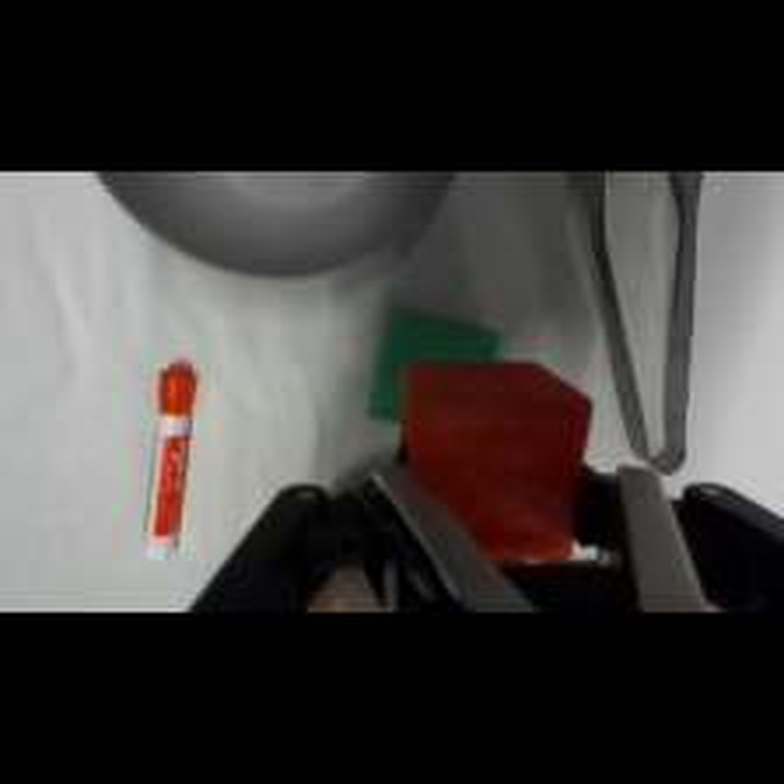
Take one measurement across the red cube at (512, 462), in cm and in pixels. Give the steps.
Real size ≈ 5.1 cm
Edges: (407, 462), (582, 462)
Size in pixels = 582 - 407 = 175 px
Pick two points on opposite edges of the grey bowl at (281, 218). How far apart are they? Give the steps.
Real size ≈ 12.4 cm
Edges: (145, 224), (425, 224)
Size in pixels = 425 - 145 = 280 px
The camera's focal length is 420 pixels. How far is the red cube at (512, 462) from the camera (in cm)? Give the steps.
Depth = focal length × real size / size in pixels = 420 × 5.1 / 175 = 12.2 cm
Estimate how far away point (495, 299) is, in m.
0.25
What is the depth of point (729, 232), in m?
0.24
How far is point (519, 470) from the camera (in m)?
0.12
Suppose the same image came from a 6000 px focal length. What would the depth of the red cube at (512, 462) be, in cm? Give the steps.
Depth = focal length × real size / size in pixels = 6000 × 5.1 / 175 = 174.9 cm
